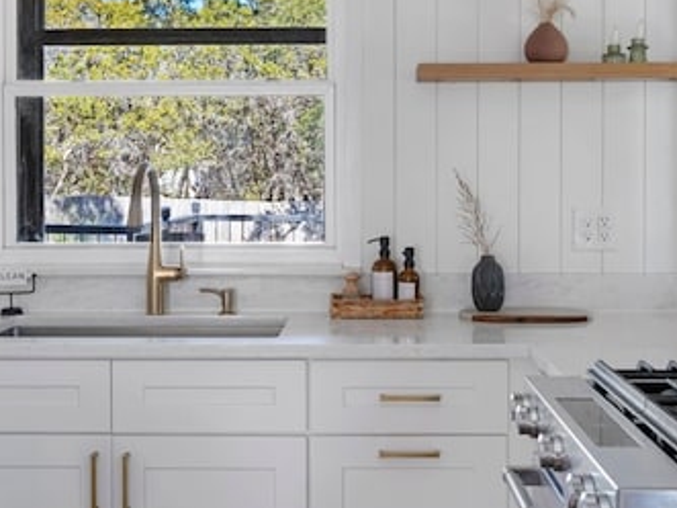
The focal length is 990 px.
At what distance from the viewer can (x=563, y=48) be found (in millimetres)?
2715

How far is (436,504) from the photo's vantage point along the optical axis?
2.39 metres

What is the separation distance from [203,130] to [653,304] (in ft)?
4.64

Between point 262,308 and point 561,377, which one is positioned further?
point 262,308

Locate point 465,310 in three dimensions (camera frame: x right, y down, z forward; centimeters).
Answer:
(36, 16, 282)

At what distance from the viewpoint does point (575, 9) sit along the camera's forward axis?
2.83 m

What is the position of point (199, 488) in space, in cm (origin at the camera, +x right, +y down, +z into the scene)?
(-33, 56, 239)

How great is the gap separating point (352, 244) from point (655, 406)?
4.93ft

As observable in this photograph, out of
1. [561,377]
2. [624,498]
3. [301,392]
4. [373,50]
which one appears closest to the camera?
[624,498]

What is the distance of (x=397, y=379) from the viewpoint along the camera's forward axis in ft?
7.77

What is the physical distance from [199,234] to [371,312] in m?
0.61

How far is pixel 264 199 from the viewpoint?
2981 millimetres

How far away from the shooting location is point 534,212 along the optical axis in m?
2.87

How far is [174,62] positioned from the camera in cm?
295

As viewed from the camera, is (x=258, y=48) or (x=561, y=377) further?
(x=258, y=48)

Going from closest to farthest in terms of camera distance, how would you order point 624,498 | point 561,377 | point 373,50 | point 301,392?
point 624,498 < point 561,377 < point 301,392 < point 373,50

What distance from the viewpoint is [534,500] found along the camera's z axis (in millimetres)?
1669

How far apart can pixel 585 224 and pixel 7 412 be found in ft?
5.40

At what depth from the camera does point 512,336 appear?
2.45 m

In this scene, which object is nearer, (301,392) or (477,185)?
(301,392)

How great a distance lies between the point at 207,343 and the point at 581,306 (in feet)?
3.68

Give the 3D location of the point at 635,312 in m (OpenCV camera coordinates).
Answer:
(0.85, 0.16, 2.85)

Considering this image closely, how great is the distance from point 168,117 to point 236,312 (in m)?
0.63
